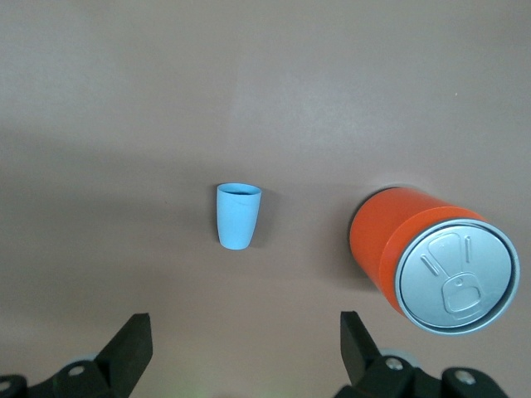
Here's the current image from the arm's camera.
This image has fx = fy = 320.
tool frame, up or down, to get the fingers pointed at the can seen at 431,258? In the end effector's frame, the vertical direction toward the can seen at 431,258 is down.
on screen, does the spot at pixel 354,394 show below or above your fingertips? The spot at pixel 354,394 appears below the fingertips in the image.
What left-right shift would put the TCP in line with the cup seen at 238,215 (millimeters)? The side-to-side move that centers the gripper on the cup seen at 238,215 is 34 mm left.
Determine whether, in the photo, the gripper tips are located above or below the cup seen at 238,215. In the photo, the gripper tips are below the cup seen at 238,215.
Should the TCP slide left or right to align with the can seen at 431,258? To center on the can seen at 431,258, the arm must translate right.
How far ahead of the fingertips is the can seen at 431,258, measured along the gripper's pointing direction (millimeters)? Counting only the direction the gripper points, the can seen at 431,258 is ahead of the jaw tips by 241 mm.
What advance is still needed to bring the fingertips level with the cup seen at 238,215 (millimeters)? The axial distance from the jaws to the cup seen at 238,215 is 377 mm.
